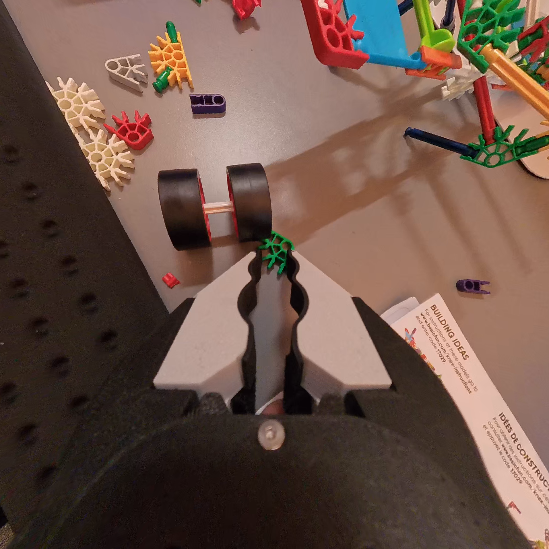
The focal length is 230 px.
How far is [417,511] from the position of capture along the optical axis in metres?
0.040

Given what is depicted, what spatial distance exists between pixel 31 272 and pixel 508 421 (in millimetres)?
288

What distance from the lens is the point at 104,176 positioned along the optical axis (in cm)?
14.2

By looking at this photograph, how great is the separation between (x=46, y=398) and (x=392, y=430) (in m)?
0.148

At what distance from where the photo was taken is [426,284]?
17.4cm

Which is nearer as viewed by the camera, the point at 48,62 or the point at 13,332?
the point at 13,332

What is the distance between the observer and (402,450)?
47 millimetres

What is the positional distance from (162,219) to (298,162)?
0.342 ft

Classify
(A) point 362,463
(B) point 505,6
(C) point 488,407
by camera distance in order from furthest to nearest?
1. (C) point 488,407
2. (B) point 505,6
3. (A) point 362,463

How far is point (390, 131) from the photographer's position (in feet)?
0.611

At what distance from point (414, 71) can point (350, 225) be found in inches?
3.41

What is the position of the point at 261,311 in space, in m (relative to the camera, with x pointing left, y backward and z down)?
(0.009, -0.152, 0.024)

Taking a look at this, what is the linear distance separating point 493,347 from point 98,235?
0.276 m

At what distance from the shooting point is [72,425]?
0.110 metres

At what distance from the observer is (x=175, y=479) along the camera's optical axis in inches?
1.70

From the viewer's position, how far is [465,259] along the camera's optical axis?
18.2 cm

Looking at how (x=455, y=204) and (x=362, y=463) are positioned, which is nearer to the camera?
(x=362, y=463)

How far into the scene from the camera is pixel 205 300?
9.2cm

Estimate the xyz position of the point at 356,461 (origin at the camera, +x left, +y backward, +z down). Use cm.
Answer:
(-1.6, -4.6, 3.7)

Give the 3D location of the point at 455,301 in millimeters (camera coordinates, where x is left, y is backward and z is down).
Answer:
(-137, -175, 20)

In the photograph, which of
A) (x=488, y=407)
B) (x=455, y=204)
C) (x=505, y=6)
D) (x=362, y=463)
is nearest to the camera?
(x=362, y=463)

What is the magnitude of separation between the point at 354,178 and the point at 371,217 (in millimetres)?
33

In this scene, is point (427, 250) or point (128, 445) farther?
point (427, 250)
